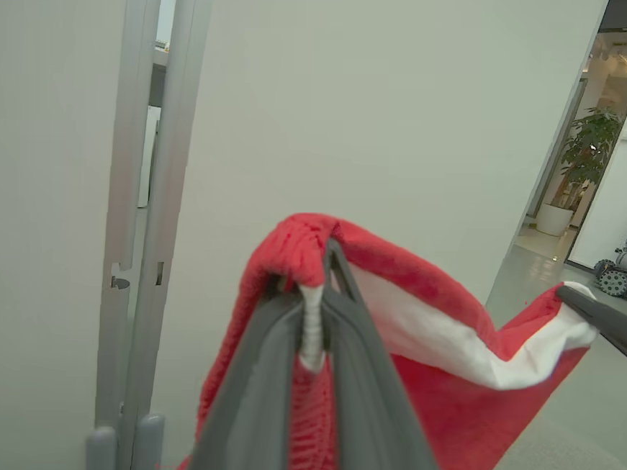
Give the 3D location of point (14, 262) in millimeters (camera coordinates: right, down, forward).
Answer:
(-325, 30, 359)

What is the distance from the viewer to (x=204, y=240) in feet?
1.569

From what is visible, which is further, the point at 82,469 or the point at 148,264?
the point at 82,469

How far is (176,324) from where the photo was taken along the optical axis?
500mm

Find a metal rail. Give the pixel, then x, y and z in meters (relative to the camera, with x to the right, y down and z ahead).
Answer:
(158, 198), at (-0.192, -0.046, 0.426)

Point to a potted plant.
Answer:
(587, 155)

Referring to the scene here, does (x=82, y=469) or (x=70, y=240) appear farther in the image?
(x=82, y=469)

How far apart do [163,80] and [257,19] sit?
137 millimetres

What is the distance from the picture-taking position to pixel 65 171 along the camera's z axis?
35.8cm

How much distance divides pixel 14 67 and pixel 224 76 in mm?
210

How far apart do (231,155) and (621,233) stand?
13.732ft

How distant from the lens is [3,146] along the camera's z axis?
320 millimetres

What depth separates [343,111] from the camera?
0.529 metres

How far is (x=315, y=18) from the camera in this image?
0.453 m

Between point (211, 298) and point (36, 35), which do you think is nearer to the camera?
point (36, 35)

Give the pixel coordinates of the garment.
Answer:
[447,342]

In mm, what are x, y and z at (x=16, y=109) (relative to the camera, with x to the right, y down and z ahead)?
(-287, -122, 316)

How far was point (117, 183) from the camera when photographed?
39.2 centimetres

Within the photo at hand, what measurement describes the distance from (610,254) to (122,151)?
14.158ft

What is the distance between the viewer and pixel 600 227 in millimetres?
3496
